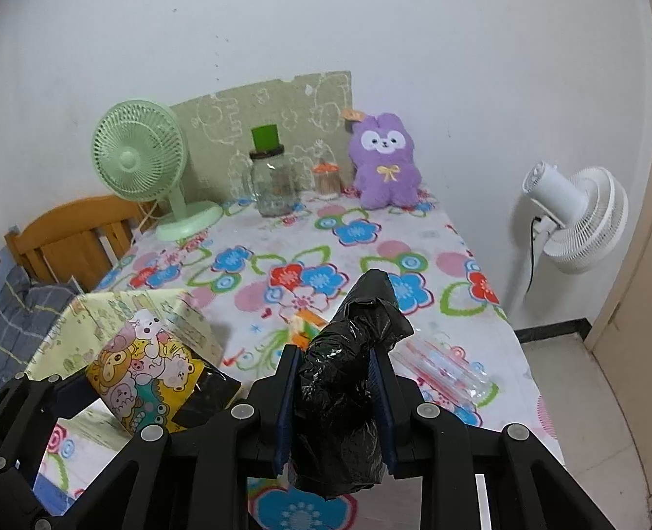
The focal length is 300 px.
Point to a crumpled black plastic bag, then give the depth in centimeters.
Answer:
[351,373], 10.5 centimeters

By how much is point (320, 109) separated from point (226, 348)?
21.54 inches

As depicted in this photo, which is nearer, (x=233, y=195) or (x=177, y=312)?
(x=177, y=312)

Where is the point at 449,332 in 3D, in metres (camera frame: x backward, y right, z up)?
(-0.313, 0.140, -0.076)

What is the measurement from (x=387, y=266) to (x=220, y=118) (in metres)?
0.54

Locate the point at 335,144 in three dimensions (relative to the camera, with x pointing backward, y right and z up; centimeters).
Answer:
(-66.8, 2.0, 28.5)

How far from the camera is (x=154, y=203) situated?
0.74 meters

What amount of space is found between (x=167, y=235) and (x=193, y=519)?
676mm

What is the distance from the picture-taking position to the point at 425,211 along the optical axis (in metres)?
0.57

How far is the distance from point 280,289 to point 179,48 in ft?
2.09

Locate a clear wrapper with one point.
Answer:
(443, 368)

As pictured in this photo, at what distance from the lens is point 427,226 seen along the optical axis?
519 mm

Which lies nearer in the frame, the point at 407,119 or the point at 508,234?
the point at 407,119

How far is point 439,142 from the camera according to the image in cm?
64.8

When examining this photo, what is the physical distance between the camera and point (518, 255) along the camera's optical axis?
0.81 m

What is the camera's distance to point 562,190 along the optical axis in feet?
1.65

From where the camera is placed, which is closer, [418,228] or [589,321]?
[418,228]

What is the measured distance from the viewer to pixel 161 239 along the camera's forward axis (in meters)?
0.62

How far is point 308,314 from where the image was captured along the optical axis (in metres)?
0.29
